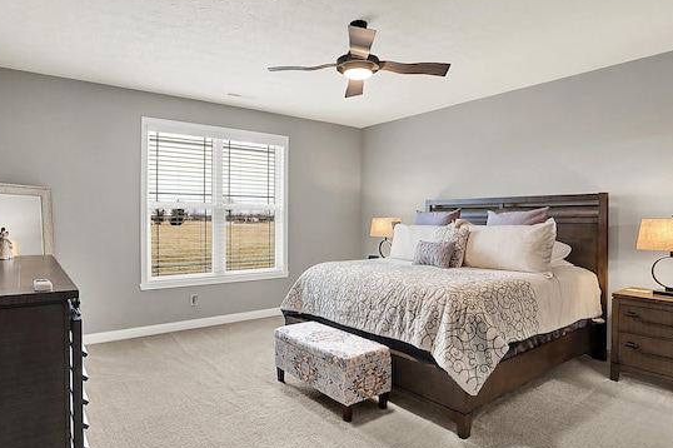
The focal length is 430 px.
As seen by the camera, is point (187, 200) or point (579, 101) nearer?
point (579, 101)

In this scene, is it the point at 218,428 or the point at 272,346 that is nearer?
the point at 218,428

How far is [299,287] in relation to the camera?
3812 mm

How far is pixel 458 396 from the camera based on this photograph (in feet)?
8.24

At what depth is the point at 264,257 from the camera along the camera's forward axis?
5.58 meters

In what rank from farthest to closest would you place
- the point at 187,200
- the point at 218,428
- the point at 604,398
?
the point at 187,200 → the point at 604,398 → the point at 218,428

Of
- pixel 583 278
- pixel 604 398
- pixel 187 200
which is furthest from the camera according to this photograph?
pixel 187 200

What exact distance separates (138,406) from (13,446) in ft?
6.09

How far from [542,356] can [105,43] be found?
406cm

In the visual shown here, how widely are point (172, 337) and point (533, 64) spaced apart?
4.38 metres

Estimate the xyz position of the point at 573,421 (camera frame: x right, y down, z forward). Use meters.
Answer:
(1.48, 1.23, 2.71)

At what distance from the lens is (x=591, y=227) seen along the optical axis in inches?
157

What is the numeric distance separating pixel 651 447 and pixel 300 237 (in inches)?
165

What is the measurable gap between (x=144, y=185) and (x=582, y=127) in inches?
174

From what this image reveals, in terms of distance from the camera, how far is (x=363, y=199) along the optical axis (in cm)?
650

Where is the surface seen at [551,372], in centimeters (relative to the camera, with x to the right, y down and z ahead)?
(175, 122, 355)

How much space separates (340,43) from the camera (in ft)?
10.9

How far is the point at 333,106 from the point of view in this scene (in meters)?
5.24

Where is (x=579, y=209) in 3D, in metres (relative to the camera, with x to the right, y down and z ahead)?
(2.27, -0.13, 4.09)

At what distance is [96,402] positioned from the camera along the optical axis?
287cm

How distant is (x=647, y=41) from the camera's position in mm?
3383

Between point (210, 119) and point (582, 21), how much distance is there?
3.73 metres

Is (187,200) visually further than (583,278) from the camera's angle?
Yes
